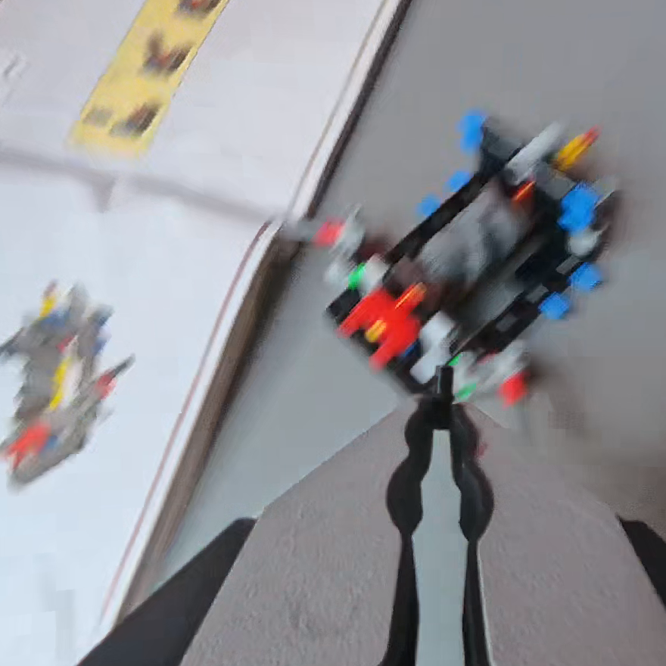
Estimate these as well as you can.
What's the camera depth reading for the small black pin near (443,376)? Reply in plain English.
I'd say 157 mm.
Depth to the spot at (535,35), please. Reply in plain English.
Looks like 281 mm.
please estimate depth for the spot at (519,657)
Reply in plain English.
The camera is 64 mm from the spot at (519,657).
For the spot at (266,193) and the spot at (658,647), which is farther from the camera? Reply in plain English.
The spot at (266,193) is farther.
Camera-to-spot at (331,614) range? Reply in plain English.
75 mm, roughly.
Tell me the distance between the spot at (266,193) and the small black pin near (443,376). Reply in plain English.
Close to 141 mm.
